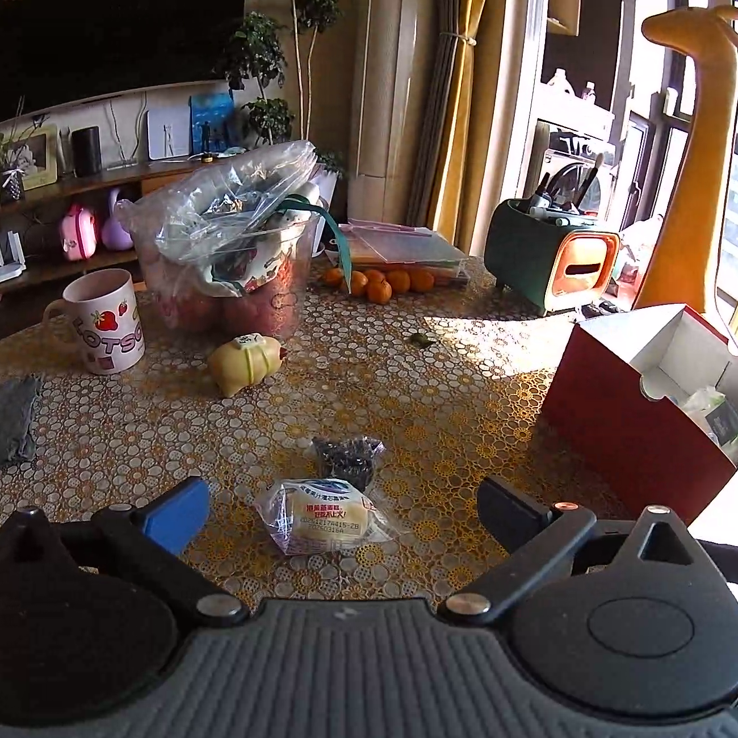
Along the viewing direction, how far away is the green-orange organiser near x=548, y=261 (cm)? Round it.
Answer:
approximately 51 cm
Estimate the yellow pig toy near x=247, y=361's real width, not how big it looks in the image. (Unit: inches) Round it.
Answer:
approximately 2 in
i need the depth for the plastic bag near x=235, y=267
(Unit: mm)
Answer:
approximately 424 mm
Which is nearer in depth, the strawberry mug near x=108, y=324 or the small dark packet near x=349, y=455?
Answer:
the small dark packet
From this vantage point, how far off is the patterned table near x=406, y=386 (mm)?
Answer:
approximately 435 mm
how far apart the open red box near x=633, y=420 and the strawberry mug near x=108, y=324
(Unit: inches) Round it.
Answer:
approximately 20 in
